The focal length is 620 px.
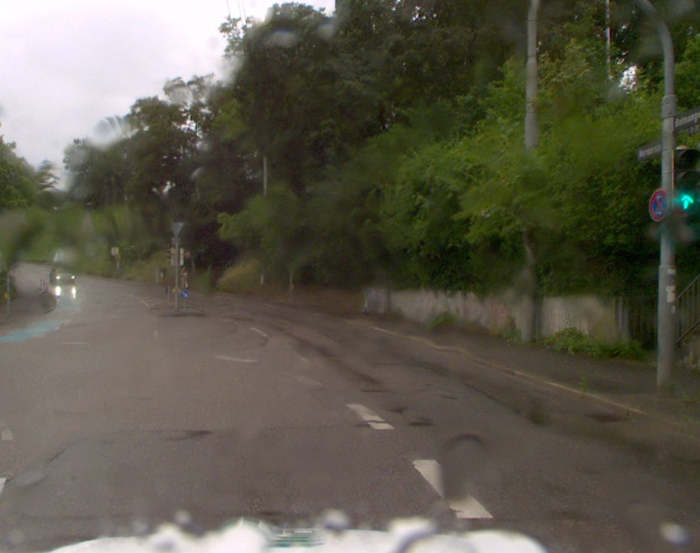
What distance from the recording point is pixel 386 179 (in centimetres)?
2465

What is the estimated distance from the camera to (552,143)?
46.2 feet

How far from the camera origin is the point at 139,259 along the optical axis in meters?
66.1

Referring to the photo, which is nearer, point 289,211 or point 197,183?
point 289,211

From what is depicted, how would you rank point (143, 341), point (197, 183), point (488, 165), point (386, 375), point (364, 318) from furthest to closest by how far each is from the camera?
point (197, 183) → point (364, 318) → point (488, 165) → point (143, 341) → point (386, 375)

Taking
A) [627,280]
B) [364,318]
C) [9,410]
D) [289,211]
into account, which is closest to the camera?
[9,410]

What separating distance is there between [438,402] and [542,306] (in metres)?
7.94

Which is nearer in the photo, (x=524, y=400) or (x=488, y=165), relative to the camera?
(x=524, y=400)

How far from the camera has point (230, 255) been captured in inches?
2110

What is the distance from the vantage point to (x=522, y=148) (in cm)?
1492

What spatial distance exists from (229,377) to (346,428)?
401cm

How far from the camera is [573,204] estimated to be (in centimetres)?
1248

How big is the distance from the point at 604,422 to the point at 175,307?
27180mm

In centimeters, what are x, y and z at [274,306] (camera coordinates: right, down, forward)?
(-440, 164, 3365)

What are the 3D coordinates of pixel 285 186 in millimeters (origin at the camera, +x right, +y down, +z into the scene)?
(-4006, -5144, 35998)

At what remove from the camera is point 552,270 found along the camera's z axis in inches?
595

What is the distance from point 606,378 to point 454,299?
1110 cm

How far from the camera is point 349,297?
104ft

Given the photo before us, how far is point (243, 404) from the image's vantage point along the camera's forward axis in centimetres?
816

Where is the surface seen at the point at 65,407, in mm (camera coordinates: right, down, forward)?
(-3879, 1750, 7898)

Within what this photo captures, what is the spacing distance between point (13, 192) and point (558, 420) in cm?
3563

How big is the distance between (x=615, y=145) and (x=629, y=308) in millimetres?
3271

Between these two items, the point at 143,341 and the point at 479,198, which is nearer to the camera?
the point at 143,341
